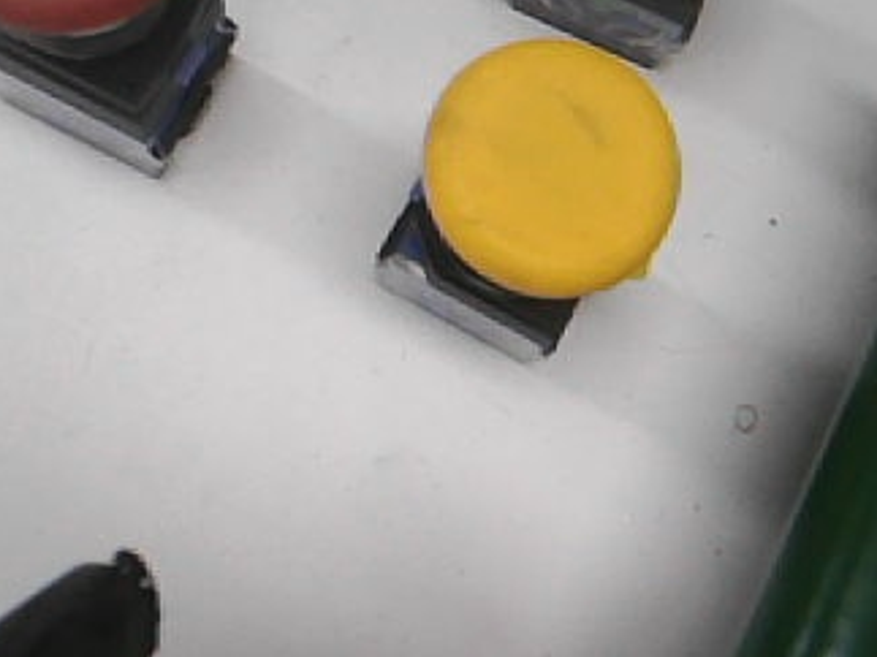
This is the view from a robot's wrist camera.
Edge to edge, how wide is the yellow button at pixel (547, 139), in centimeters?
3.8 cm
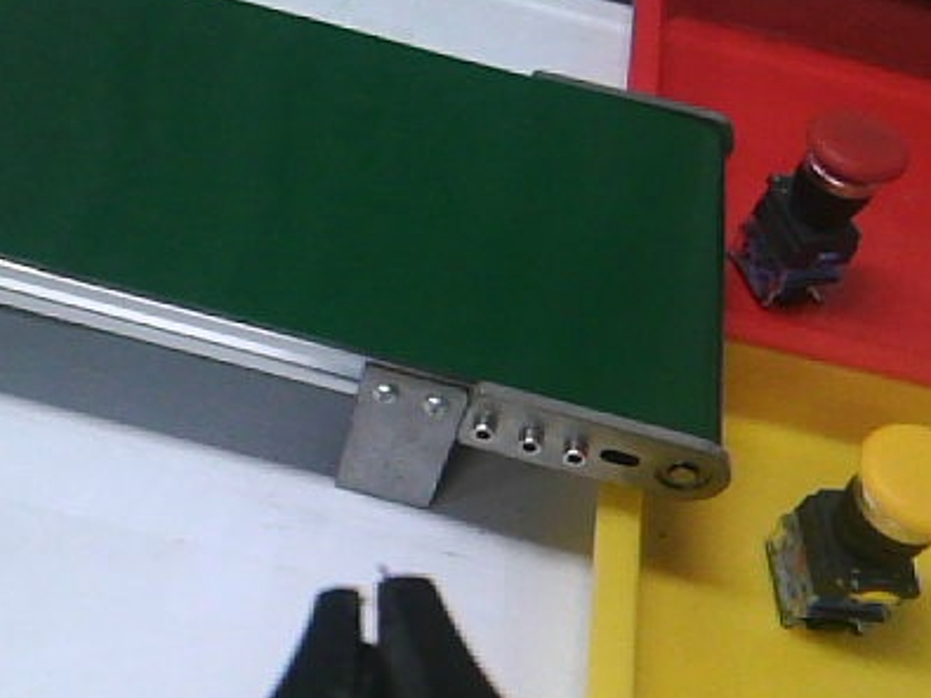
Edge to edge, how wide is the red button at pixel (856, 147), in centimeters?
3.5 cm
